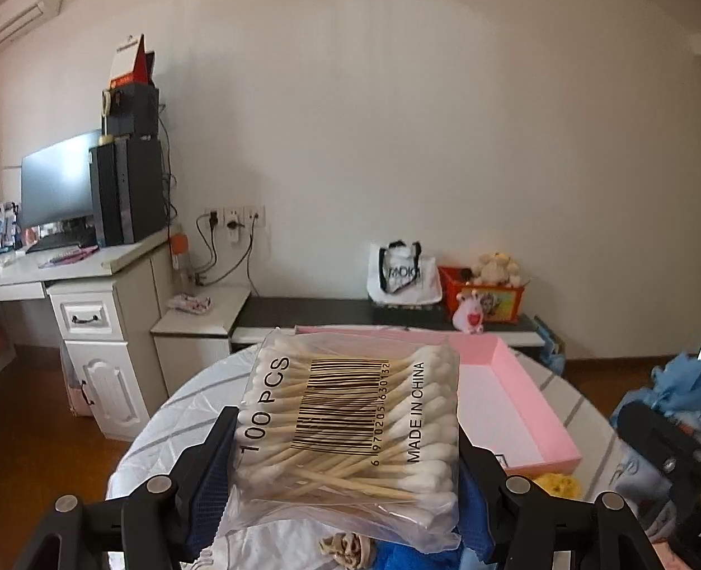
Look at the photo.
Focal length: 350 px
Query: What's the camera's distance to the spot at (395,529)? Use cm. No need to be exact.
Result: about 9 cm
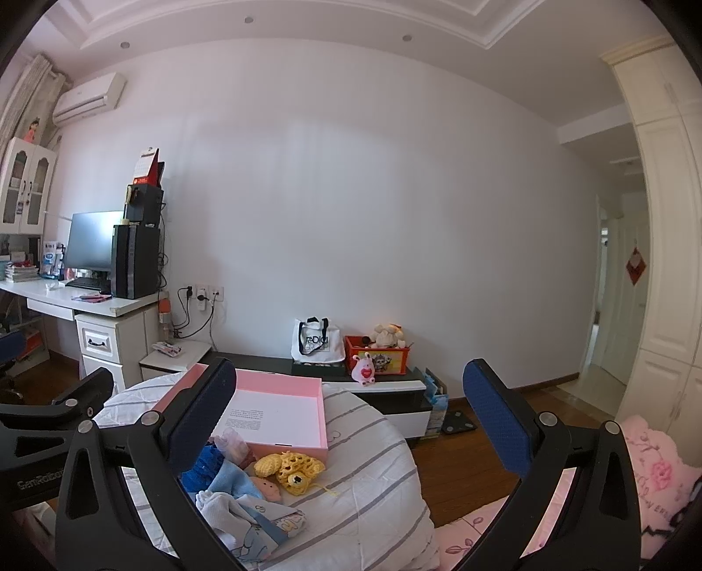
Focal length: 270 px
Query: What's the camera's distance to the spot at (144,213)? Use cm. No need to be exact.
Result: about 115 cm
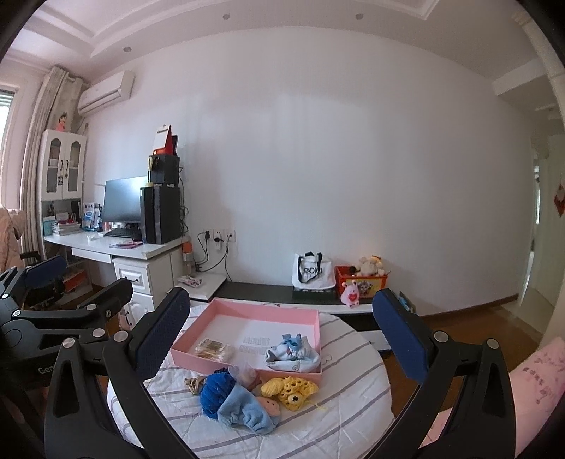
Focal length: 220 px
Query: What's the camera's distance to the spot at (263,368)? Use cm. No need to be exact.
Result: about 38 cm
